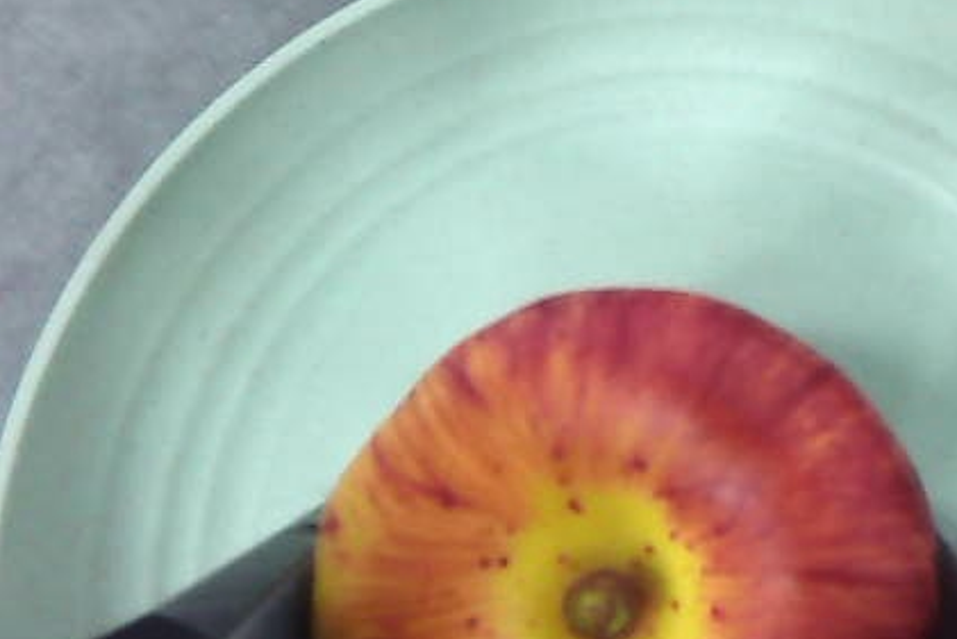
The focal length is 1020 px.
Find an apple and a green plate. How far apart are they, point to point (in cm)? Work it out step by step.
Apple: pixel (628, 549), depth ≈ 9.4 cm
Green plate: pixel (826, 128), depth ≈ 18.1 cm
Offset in the image plane ≈ 6.5 cm
Depth offset = 18.1 - 9.4 = 8.7 cm
Straight-line distance = sqrt(offset in the image plane^2 + depth offset^2) = sqrt(6.5^2 + 8.7^2) = 10.9 cm
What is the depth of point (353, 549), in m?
0.10
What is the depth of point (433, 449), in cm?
9.8
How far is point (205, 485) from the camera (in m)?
0.18
